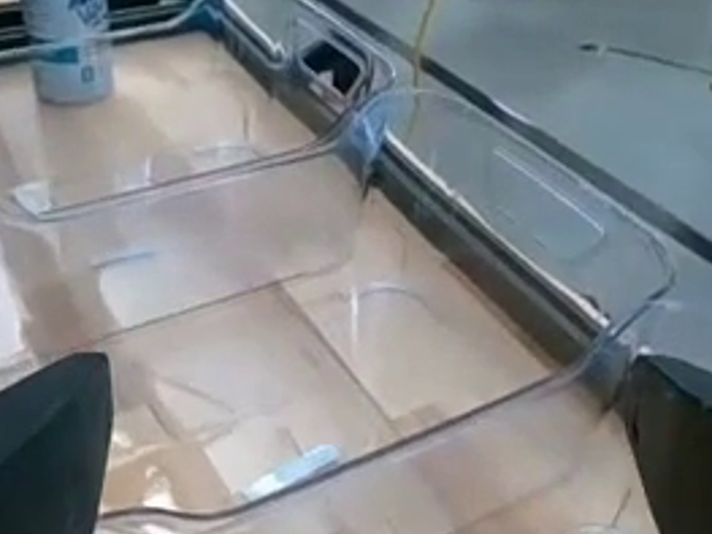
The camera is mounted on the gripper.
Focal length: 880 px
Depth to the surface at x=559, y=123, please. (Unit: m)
It's about 2.523 m away.

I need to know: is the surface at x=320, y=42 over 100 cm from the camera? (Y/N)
N

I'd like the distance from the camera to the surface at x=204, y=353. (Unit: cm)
Roughly 42.4 cm from the viewpoint.

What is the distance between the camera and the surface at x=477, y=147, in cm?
Estimated at 43.5 cm.

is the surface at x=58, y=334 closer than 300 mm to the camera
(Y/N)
N

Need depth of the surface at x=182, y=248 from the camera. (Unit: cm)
The depth is 48.4 cm.

